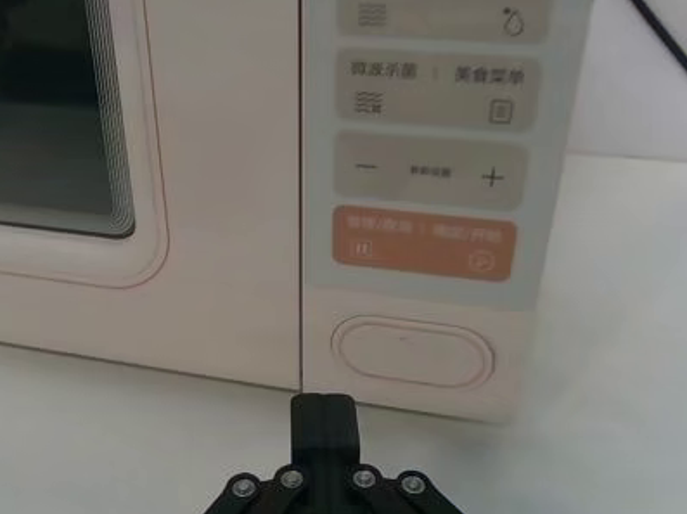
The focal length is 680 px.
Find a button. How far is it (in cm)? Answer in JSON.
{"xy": [386, 350], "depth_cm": 24.2}
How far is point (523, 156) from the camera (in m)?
0.20
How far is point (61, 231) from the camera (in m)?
0.26
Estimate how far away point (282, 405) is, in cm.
27.3
